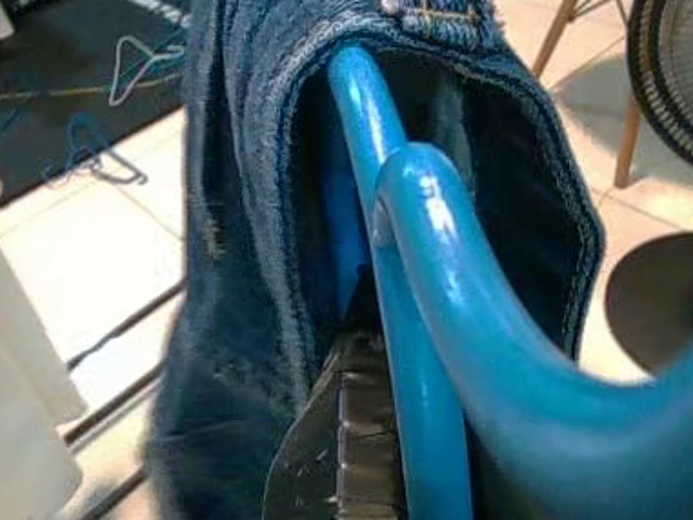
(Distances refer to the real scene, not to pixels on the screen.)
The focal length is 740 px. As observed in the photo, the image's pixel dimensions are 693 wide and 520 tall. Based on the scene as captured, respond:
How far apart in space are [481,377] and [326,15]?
0.060m

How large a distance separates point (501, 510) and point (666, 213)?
1196 millimetres

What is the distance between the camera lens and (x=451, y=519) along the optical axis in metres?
0.064

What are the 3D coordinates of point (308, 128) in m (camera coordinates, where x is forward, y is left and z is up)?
(0.104, 0.005, 0.019)

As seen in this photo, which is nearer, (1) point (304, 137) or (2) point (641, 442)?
(2) point (641, 442)

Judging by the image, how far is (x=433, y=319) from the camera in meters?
0.063

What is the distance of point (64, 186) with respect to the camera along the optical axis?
4.677 feet

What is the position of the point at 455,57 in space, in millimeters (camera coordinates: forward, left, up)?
(100, -15, 28)

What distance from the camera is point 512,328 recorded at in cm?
6.3

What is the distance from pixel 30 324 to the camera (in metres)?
0.697

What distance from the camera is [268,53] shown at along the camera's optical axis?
109mm

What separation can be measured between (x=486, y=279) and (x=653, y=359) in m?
0.986

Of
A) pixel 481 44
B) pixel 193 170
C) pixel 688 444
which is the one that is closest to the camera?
pixel 688 444

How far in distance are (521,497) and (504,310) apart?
0.016 meters

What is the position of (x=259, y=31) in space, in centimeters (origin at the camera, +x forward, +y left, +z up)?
(11.7, 1.4, 3.7)

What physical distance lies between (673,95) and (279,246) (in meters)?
0.784

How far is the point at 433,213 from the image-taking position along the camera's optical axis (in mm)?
65

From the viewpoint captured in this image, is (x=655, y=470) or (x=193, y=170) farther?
(x=193, y=170)

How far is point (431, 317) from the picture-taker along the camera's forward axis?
0.063m

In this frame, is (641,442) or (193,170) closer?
(641,442)

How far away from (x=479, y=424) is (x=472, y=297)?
11 millimetres

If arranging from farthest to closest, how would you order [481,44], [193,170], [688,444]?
[193,170] > [481,44] > [688,444]

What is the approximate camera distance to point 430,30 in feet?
0.320
